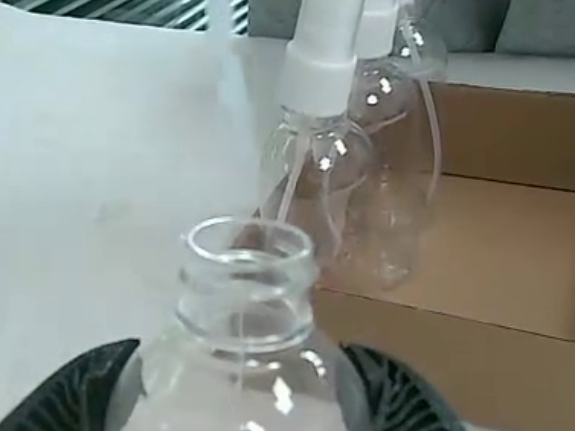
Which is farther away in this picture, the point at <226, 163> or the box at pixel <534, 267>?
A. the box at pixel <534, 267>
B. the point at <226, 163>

B

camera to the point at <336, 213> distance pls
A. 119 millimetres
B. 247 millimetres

B

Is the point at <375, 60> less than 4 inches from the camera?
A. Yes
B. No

B

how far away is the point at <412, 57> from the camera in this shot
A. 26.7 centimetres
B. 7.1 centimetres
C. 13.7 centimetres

A

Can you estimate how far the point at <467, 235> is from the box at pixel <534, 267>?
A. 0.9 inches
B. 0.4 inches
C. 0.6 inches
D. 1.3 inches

D

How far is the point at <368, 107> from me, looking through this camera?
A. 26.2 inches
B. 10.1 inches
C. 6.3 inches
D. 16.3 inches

B

